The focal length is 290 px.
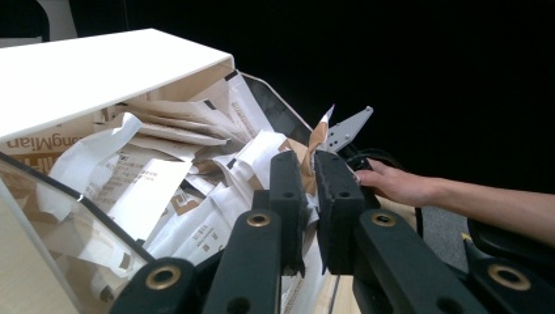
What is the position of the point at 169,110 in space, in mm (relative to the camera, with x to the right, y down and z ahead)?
(-62, -27, 161)

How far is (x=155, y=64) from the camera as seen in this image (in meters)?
0.142

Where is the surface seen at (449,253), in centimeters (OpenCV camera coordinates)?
(85.6, 47.8, 140.5)

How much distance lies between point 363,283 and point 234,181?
0.092m

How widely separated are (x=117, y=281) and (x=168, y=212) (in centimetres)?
3.1

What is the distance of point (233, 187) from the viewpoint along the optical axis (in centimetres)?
15.3

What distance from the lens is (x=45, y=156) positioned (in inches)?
5.26

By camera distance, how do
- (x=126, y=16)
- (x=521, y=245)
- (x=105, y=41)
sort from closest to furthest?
(x=105, y=41) < (x=521, y=245) < (x=126, y=16)

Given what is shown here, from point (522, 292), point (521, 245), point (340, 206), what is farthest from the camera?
point (521, 245)

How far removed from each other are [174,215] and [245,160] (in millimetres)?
48

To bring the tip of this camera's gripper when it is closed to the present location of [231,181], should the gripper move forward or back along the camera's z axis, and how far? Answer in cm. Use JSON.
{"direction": "forward", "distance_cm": 4.2}

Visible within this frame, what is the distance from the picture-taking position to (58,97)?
0.099 meters

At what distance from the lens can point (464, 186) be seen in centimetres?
39.8

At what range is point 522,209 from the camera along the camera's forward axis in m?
0.383

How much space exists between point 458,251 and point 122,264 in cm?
170.4

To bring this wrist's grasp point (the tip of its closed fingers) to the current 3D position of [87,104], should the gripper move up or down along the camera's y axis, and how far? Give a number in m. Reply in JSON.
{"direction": "up", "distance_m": 0.026}

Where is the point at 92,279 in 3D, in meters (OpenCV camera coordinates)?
(-0.072, 0.048, 0.110)

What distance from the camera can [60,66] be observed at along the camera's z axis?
4.70 inches

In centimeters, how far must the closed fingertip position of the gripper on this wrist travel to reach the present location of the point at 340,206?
3.9

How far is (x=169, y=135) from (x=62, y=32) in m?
1.419

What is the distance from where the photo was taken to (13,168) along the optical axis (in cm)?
8.1

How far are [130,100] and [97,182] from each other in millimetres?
76

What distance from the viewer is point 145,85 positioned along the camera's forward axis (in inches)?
4.79

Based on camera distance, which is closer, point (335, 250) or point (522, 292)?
point (522, 292)

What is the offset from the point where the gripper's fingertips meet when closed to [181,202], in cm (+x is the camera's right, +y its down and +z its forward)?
(-5.2, 1.2, 1.2)

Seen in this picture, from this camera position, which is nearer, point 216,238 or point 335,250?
point 335,250

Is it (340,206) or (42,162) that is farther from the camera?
(42,162)
